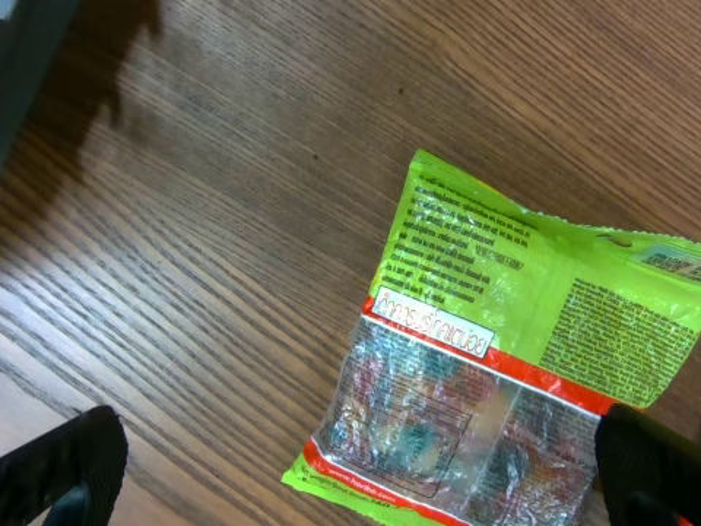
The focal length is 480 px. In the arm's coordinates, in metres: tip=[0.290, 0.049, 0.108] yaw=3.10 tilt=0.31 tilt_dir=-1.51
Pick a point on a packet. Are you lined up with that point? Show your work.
Packet: at (532, 322)
Going straight down, the gripper lands at: (370, 307)
Error right in the image ≈ 0.065 m
Error up in the image ≈ -0.002 m
Image right, in the arm's axes = (cos(yaw), sin(yaw)) = (cos(3.10), sin(3.10)) = (-0.999, 0.042)
Image up, in the arm's axes = (-sin(yaw), cos(yaw)) = (-0.042, -0.999)
Move = error right × image right + error up × image up = 0.065 × (-0.999, 0.042) + (-0.002) × (-0.042, -0.999) = (-0.065, 0.005) m
Target = tip + move = (0.290, 0.049) + (-0.065, 0.005) = (0.225, 0.054) m
Distance to move = √((-0.065)² + 0.005²) = 0.065 m
Lined up (within 0.02 m)? 0.065 ≥ 0.02, so no
